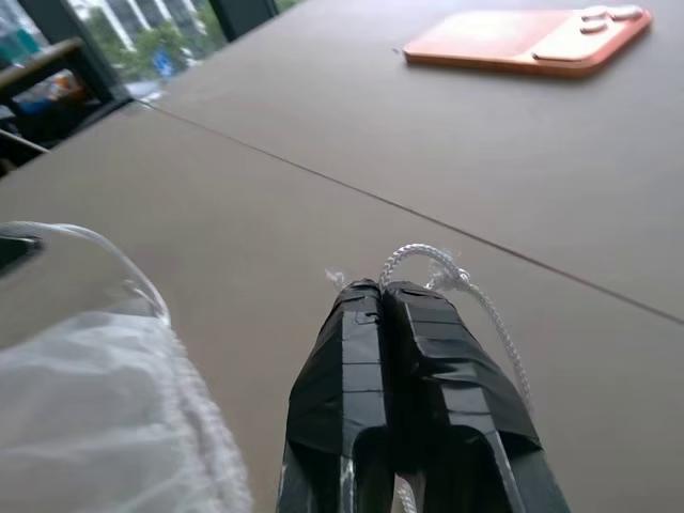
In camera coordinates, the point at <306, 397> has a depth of 0.062 m.
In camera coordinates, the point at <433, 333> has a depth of 0.068 m.
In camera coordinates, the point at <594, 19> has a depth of 0.255 m.
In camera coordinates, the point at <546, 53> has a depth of 0.248 m.
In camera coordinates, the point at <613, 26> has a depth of 0.245 m.
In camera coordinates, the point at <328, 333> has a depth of 0.073 m.
